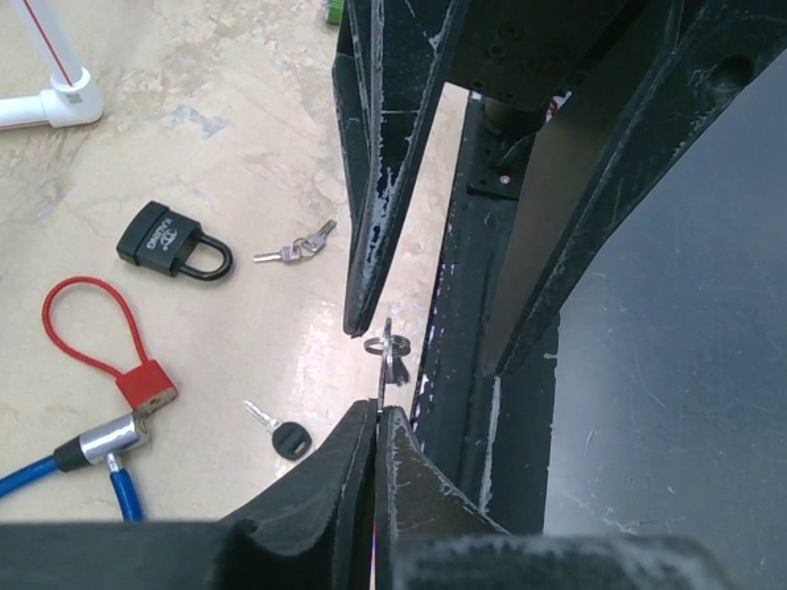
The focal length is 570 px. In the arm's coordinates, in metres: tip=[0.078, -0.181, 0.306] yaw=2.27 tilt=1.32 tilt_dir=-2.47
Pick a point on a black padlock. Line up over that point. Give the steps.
Black padlock: pixel (160, 238)
Spot straight below the gripper: (356, 541)
Error right in the picture ≈ -0.173 m
Error up in the picture ≈ 0.233 m
Picture right, in the arm's axes = (cos(yaw), sin(yaw)) = (cos(2.27), sin(2.27)) = (-0.644, 0.765)
Picture up, in the arm's axes = (-sin(yaw), cos(yaw)) = (-0.765, -0.644)
Move = error right × picture right + error up × picture up = -0.173 × (-0.644, 0.765) + 0.233 × (-0.765, -0.644) = (-0.067, -0.282) m
Target = tip + move = (0.078, -0.181) + (-0.067, -0.282) = (0.011, -0.463) m
Length of the move = √((-0.067)² + (-0.282)²) = 0.290 m
Lined up to begin with (within 0.02 m)? 0.290 ≥ 0.02, so no
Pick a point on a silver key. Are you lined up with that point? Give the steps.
Silver key: pixel (289, 254)
Spot straight below the gripper: (356, 541)
Error right in the picture ≈ -0.069 m
Error up in the picture ≈ 0.240 m
Picture right, in the arm's axes = (cos(yaw), sin(yaw)) = (cos(2.27), sin(2.27)) = (-0.644, 0.765)
Picture up, in the arm's axes = (-sin(yaw), cos(yaw)) = (-0.765, -0.644)
Move = error right × picture right + error up × picture up = -0.069 × (-0.644, 0.765) + 0.240 × (-0.765, -0.644) = (-0.139, -0.207) m
Target = tip + move = (0.078, -0.181) + (-0.139, -0.207) = (-0.061, -0.388) m
Length of the move = √((-0.139)² + (-0.207)²) = 0.249 m
Lined up (within 0.02 m)? 0.249 ≥ 0.02, so no
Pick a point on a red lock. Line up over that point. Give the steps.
Red lock: pixel (149, 390)
Spot straight below the gripper: (356, 541)
Error right in the picture ≈ -0.159 m
Error up in the picture ≈ 0.103 m
Picture right, in the arm's axes = (cos(yaw), sin(yaw)) = (cos(2.27), sin(2.27)) = (-0.644, 0.765)
Picture up, in the arm's axes = (-sin(yaw), cos(yaw)) = (-0.765, -0.644)
Move = error right × picture right + error up × picture up = -0.159 × (-0.644, 0.765) + 0.103 × (-0.765, -0.644) = (0.024, -0.188) m
Target = tip + move = (0.078, -0.181) + (0.024, -0.188) = (0.102, -0.369) m
Length of the move = √(0.024² + (-0.188)²) = 0.190 m
Lined up to begin with (within 0.02 m)? 0.190 ≥ 0.02, so no
